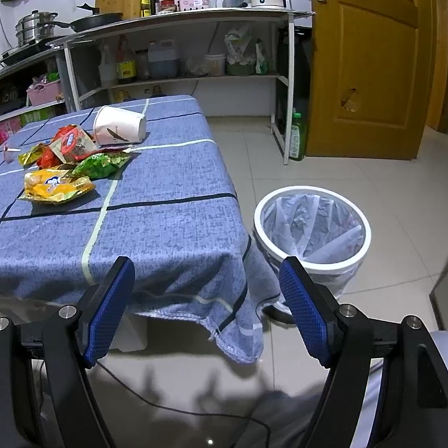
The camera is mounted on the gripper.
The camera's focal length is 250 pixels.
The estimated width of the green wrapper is 3.6 centimetres.
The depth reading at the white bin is 57.0 centimetres.
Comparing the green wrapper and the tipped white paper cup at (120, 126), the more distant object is the tipped white paper cup.
